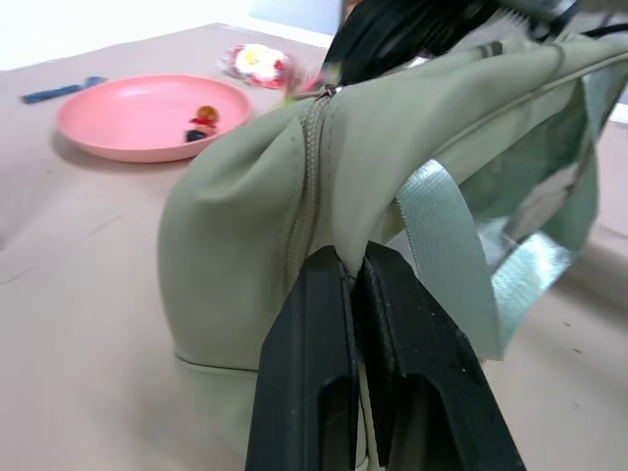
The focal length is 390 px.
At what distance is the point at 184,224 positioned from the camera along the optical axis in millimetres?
110

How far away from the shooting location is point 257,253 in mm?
113

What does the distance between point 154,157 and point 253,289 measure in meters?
0.29

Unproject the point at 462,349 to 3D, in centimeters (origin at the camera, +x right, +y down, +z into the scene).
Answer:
(2.4, 1.9, 6.3)

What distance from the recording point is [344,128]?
0.325ft

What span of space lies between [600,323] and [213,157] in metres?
0.27

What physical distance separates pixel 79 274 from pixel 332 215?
231mm

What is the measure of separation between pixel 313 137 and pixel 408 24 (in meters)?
0.10

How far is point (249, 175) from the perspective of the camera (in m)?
0.10

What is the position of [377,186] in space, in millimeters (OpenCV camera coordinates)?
(14, -11, 90)

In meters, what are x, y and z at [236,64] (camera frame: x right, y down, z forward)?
(-0.113, -0.245, 0.555)

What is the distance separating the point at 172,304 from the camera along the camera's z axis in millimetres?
121

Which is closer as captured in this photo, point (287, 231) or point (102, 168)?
point (287, 231)

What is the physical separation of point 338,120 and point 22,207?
32.7 cm

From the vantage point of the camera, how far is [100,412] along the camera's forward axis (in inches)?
7.41

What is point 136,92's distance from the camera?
47.6 cm

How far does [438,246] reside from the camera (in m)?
0.11

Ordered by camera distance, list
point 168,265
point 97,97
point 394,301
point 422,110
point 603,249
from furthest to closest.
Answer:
point 97,97
point 603,249
point 168,265
point 422,110
point 394,301

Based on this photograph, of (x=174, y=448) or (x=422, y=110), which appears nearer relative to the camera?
(x=422, y=110)

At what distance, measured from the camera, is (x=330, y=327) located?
0.214 ft

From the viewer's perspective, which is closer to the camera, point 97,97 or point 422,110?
point 422,110

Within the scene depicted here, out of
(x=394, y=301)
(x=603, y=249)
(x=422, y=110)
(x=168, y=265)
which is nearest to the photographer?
(x=394, y=301)

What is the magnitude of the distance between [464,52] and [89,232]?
0.28m
